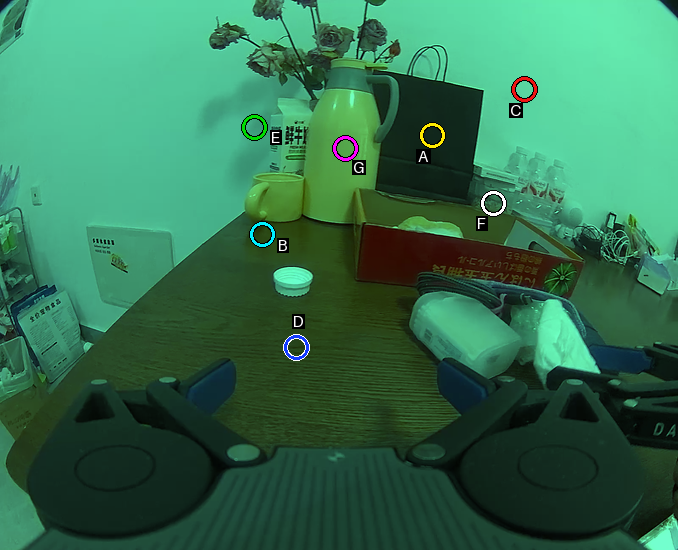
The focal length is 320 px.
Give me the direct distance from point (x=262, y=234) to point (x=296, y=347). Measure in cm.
27.6
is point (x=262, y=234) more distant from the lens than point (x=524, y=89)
No
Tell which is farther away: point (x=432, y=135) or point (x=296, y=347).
point (x=432, y=135)
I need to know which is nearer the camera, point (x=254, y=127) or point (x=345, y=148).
point (x=345, y=148)
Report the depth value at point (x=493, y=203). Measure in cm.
64.8
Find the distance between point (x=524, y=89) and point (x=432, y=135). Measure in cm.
34.8
